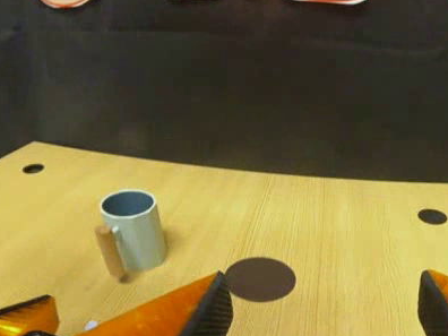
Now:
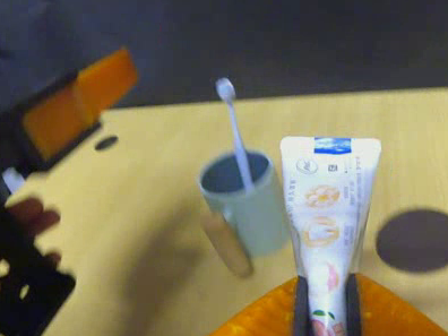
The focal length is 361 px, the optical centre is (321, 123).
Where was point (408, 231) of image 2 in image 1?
[250, 272]
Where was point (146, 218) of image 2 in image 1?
[52, 232]
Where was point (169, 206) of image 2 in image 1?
[72, 227]
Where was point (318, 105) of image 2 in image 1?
[212, 175]
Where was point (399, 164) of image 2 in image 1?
[261, 225]
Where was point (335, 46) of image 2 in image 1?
[229, 126]
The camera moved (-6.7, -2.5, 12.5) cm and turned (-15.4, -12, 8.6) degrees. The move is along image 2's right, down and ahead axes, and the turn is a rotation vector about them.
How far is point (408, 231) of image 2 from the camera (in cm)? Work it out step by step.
Match in image 1: (250, 272)
Lens distortion: too large to triangulate
Depth ~ 35.9 cm
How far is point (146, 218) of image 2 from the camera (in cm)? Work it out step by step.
Match in image 1: (52, 232)
Lens distortion: too large to triangulate
Depth ~ 42.4 cm
